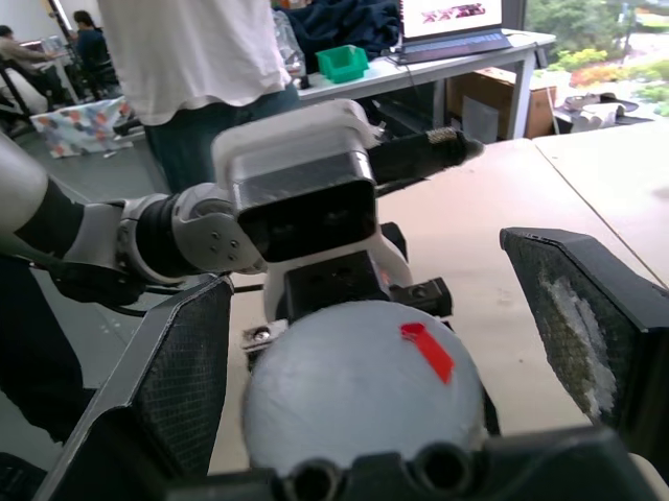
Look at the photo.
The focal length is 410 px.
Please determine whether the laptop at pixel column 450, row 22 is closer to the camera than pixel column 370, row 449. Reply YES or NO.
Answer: NO
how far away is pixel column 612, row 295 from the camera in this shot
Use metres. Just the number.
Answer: 0.063
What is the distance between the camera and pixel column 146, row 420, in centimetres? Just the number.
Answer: 6.1
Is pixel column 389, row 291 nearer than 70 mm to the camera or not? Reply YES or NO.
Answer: NO
